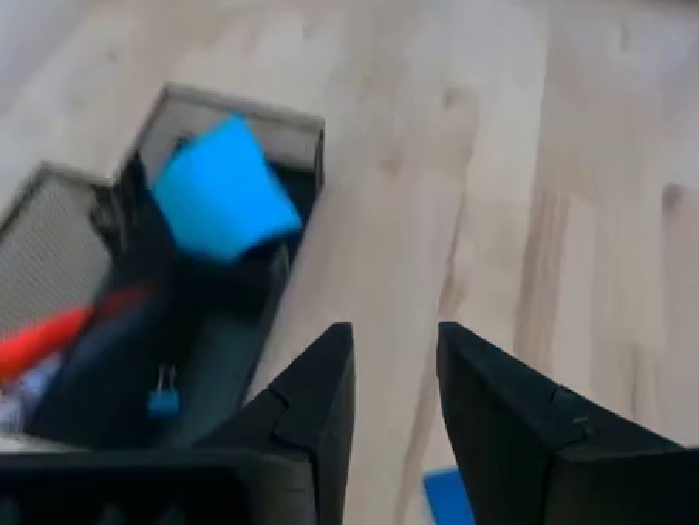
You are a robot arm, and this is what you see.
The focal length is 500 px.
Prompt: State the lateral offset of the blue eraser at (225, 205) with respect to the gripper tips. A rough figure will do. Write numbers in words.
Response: left: eighty millimetres

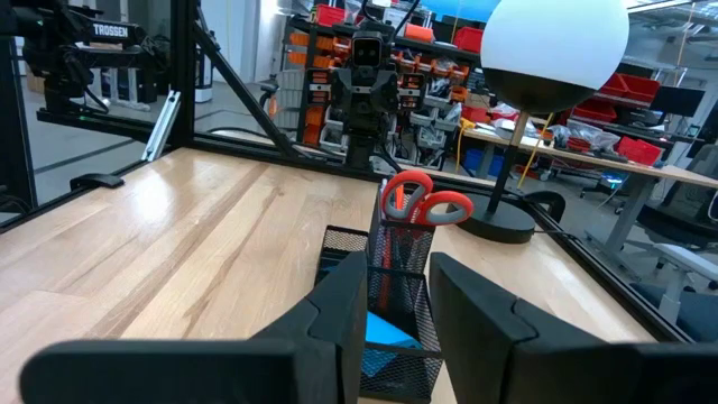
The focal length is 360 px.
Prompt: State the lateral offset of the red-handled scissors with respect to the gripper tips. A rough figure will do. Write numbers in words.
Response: right: thirty-nine millimetres

